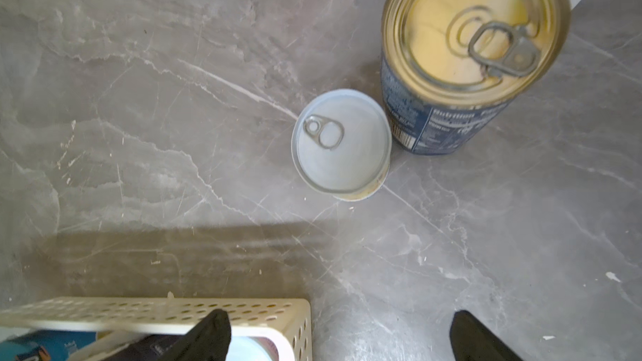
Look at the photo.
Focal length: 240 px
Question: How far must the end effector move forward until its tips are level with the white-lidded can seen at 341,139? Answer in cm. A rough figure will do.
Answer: 11 centimeters

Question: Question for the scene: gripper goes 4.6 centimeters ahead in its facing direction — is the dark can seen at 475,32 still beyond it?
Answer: Yes

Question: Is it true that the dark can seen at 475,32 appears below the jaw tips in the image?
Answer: No

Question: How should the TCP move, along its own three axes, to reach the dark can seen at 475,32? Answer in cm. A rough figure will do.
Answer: Right by 7 centimeters, up by 10 centimeters, forward by 8 centimeters

